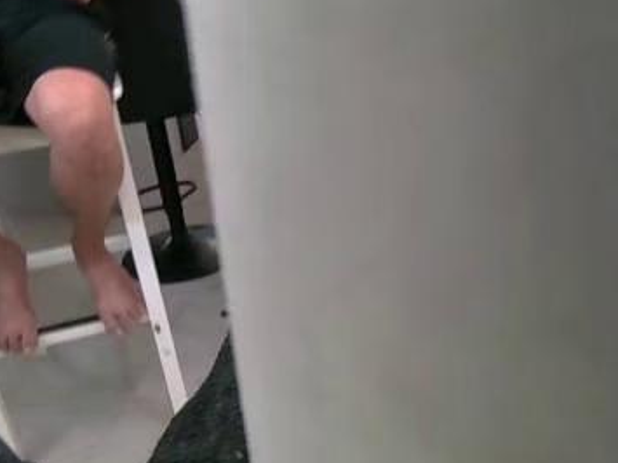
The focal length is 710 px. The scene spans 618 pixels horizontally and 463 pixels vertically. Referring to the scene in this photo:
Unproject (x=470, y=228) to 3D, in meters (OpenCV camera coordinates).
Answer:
(0.011, 0.000, 0.047)

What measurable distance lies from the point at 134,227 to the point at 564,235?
3.719 feet

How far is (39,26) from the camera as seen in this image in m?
1.020

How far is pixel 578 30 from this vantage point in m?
0.041

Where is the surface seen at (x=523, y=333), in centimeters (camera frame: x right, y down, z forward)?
(1.5, 0.7, 4.8)

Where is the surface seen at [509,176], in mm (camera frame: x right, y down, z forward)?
(13, -4, 45)

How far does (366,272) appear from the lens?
0.166 feet

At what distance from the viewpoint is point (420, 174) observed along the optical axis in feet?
0.153

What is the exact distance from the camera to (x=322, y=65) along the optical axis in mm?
46

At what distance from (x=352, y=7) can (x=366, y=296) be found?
0.067 feet

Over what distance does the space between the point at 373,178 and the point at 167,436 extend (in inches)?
1.48

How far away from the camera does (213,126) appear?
0.181 ft

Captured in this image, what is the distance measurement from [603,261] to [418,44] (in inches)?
0.74

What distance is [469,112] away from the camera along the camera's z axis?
4.4 cm

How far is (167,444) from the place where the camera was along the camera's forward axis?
0.070 meters

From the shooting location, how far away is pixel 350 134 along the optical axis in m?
0.047
